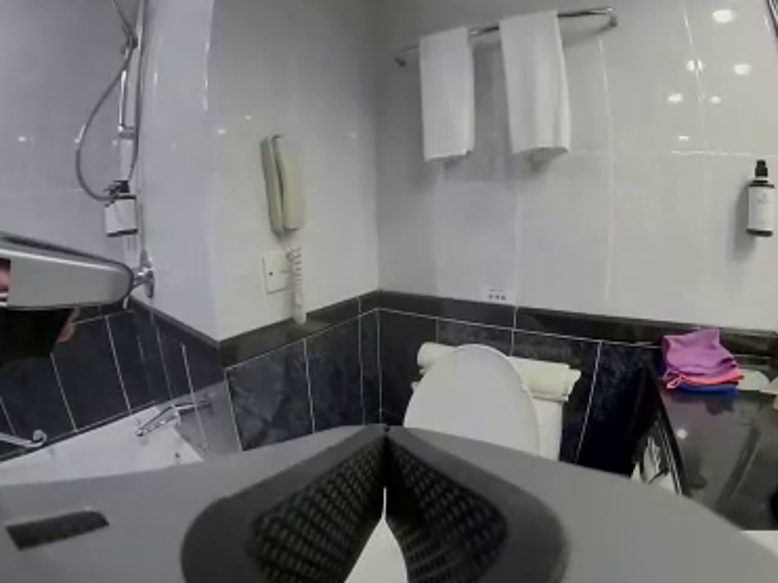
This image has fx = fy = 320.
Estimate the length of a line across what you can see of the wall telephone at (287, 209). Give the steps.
True span ≈ 42.9 cm
Endpoints: (277, 135), (303, 322)
Apparent span = √((303 − 277)² + (322 − 135)²) = 189 px
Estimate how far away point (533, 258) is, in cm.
78.8
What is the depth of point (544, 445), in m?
0.640
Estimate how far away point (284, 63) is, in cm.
67.5
